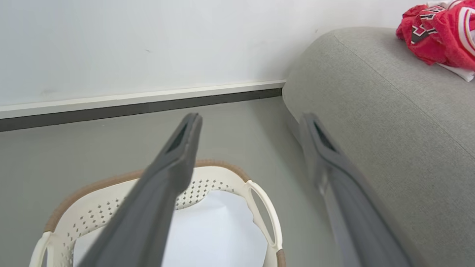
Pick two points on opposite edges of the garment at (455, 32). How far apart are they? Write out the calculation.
True span ≈ 13.1 cm
Edges: (448, 0), (463, 68)
Span in the image = √((463 - 448)² + (68 - 0)²) = 70 px
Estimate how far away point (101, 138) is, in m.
0.557
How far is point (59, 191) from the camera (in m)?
0.449
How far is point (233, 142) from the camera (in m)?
0.654
